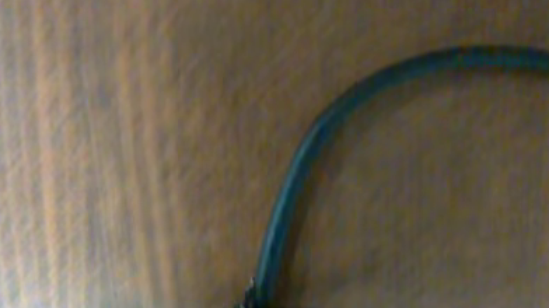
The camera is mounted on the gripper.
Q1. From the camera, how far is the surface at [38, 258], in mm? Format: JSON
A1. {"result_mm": 93}

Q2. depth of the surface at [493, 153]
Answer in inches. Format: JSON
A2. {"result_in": 4.1}

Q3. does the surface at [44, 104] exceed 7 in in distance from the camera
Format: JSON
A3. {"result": false}

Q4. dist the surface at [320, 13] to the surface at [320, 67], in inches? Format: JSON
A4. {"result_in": 0.4}

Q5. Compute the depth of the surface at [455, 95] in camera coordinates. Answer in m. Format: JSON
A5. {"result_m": 0.102}

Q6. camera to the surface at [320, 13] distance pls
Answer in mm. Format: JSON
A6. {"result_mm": 96}

